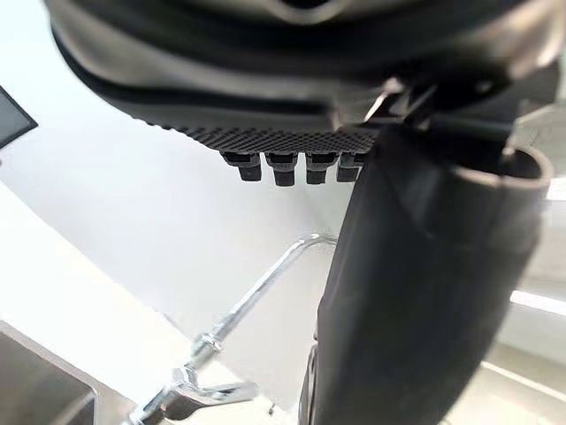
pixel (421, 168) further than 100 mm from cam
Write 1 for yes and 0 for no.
0

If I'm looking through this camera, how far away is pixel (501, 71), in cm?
4.0 cm.

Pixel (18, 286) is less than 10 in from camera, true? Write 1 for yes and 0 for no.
0

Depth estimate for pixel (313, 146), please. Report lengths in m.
0.065 m.

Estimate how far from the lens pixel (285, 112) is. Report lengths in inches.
1.8 in.

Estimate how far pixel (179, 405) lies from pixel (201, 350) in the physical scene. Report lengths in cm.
7.0 cm.

